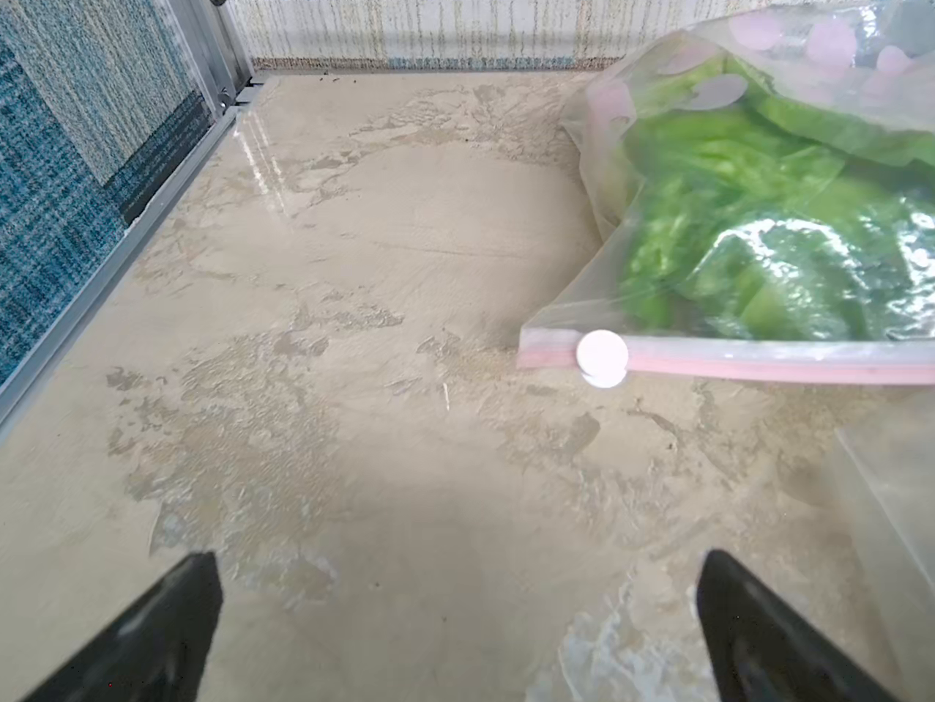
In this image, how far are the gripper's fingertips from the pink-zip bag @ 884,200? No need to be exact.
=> The pink-zip bag @ 884,200 is 154 millimeters away.
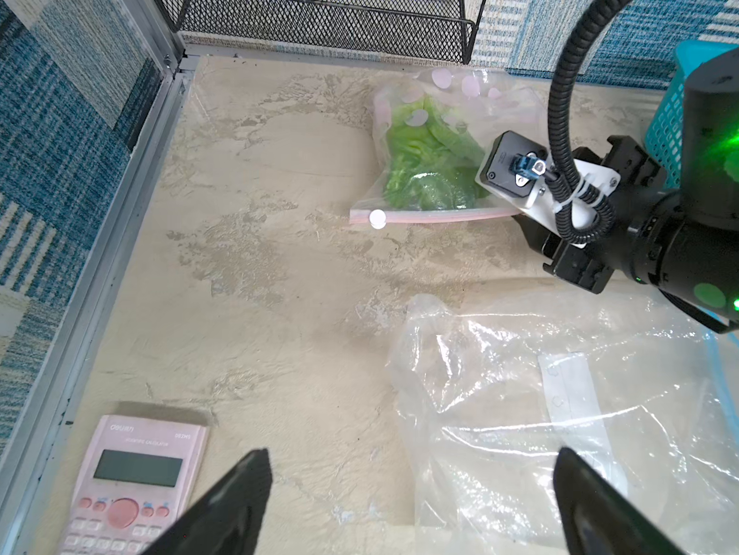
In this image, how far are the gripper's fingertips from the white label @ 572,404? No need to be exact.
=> The white label @ 572,404 is 272 millimeters away.
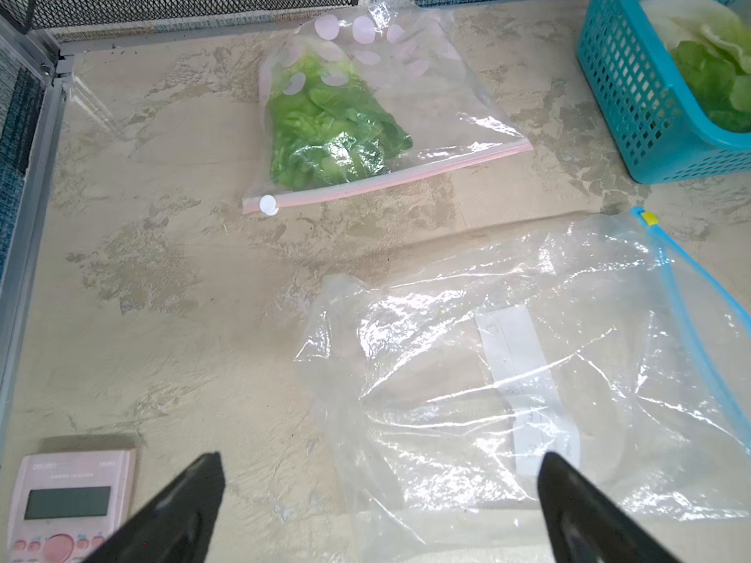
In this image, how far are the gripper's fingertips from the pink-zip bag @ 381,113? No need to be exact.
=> The pink-zip bag @ 381,113 is 268 millimeters away.
